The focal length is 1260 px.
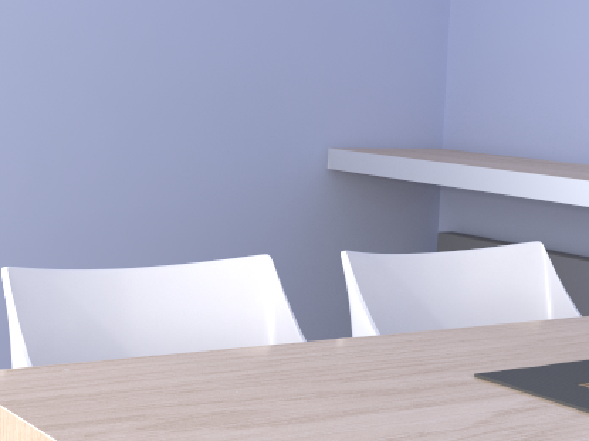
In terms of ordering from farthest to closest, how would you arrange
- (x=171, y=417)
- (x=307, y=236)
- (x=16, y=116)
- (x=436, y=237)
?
(x=436, y=237) > (x=307, y=236) > (x=16, y=116) > (x=171, y=417)

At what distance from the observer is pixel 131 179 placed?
3434mm

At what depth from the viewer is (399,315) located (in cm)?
212

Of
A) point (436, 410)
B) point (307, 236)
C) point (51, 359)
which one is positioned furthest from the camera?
point (307, 236)

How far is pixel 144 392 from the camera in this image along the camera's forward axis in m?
1.36

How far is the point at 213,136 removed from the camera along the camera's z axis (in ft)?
11.7

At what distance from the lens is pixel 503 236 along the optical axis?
12.9 feet

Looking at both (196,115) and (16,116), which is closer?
(16,116)

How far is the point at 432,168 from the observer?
3.48 meters

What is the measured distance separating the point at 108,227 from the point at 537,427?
2212mm

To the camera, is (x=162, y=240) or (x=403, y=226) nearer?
(x=162, y=240)

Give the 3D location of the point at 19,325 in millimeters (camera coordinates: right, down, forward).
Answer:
(-356, 137, 1615)

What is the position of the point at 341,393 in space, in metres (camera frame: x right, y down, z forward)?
(0.05, 0.19, 1.41)

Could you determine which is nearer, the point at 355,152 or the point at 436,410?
the point at 436,410

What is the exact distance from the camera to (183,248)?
11.7 feet

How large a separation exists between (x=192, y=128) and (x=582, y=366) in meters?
2.06

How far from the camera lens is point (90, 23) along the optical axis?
330cm

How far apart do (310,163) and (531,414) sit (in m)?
2.45

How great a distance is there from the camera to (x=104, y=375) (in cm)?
141

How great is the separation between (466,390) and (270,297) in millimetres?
489

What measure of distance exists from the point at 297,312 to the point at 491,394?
2.39m

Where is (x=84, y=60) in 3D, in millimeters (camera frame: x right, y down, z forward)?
(-557, -426, 3299)

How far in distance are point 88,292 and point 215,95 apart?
6.06ft
